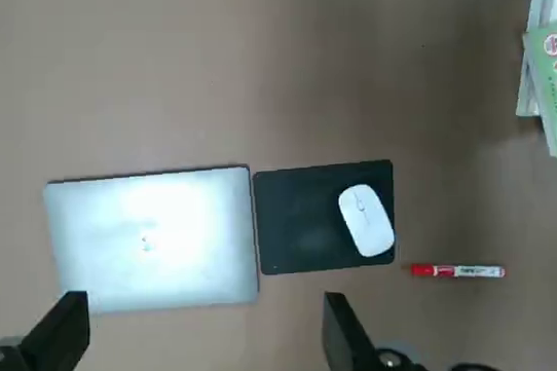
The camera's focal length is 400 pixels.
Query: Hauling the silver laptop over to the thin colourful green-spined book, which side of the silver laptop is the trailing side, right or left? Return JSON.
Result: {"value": "left"}
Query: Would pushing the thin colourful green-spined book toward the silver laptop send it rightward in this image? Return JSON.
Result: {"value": "no"}
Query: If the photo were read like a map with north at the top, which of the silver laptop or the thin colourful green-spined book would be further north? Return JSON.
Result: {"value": "the thin colourful green-spined book"}
